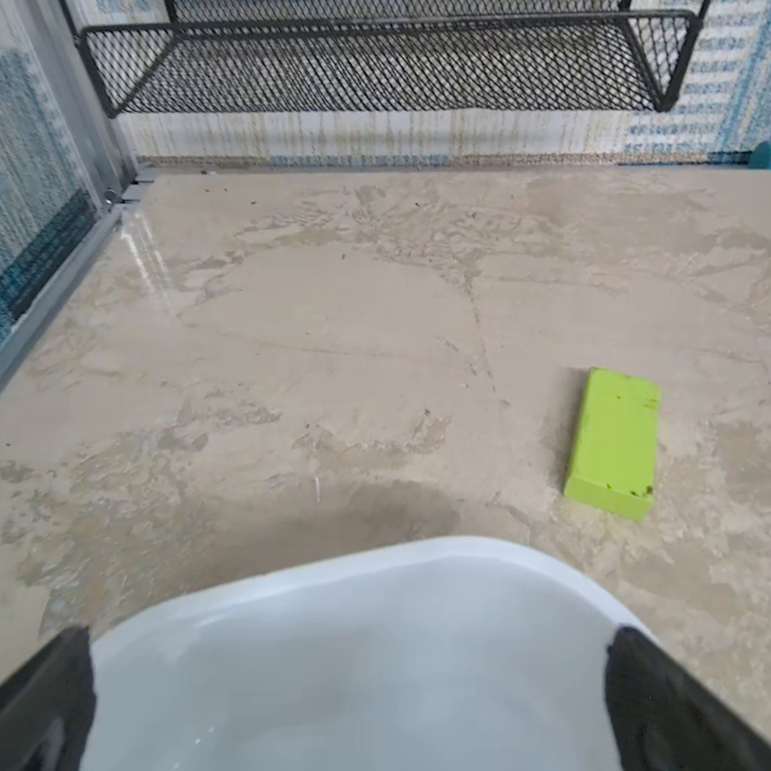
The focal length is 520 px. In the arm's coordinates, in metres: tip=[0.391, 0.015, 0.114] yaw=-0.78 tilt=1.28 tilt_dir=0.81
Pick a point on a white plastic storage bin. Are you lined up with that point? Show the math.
White plastic storage bin: pixel (379, 689)
Going straight down, the gripper lands at: (373, 759)
Offset right in the image ≈ 0.002 m
Offset up in the image ≈ 0.016 m
Image right, in the arm's axes = (cos(yaw), sin(yaw)) = (cos(-0.78), sin(-0.78)) = (0.711, -0.703)
Image up, in the arm's axes = (-sin(yaw), cos(yaw)) = (0.703, 0.711)
Move = offset right × image right + offset up × image up = 0.002 × (0.711, -0.703) + 0.016 × (0.703, 0.711) = (0.013, 0.010) m
Target = tip + move = (0.391, 0.015) + (0.013, 0.010) = (0.404, 0.025) m
Distance to move = √(0.013² + 0.010²) = 0.016 m
Lined up (within 0.02 m)? 0.016 < 0.02, so yes
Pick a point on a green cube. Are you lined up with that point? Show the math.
Green cube: pixel (613, 461)
Going straight down, the gripper lands at: (373, 759)
Offset right in the image ≈ 0.097 m
Offset up in the image ≈ 0.085 m
Image right, in the arm's axes = (cos(yaw), sin(yaw)) = (cos(-0.78), sin(-0.78)) = (0.711, -0.703)
Image up, in the arm's axes = (-sin(yaw), cos(yaw)) = (0.703, 0.711)
Move = offset right × image right + offset up × image up = 0.097 × (0.711, -0.703) + 0.085 × (0.703, 0.711) = (0.129, -0.008) m
Target = tip + move = (0.391, 0.015) + (0.129, -0.008) = (0.520, 0.007) m
Distance to move = √(0.129² + (-0.008)²) = 0.129 m
Lined up (within 0.02 m)? 0.129 ≥ 0.02, so no
